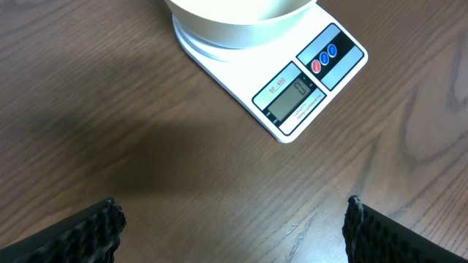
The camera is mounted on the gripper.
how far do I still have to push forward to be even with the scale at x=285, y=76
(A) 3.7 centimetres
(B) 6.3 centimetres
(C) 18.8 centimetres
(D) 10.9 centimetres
(C) 18.8 centimetres
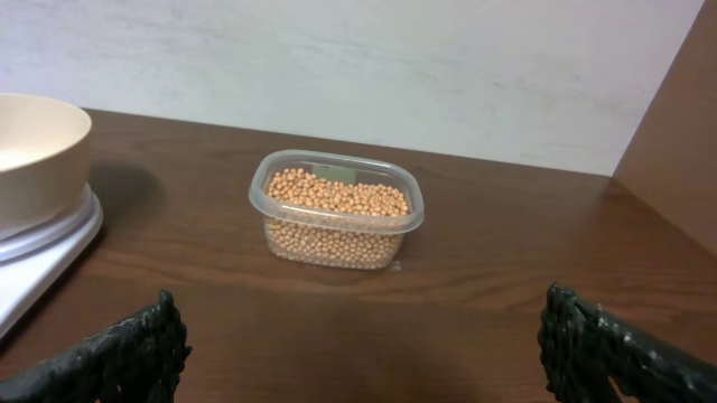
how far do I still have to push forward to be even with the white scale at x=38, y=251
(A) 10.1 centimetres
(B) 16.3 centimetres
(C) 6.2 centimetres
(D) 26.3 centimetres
(B) 16.3 centimetres
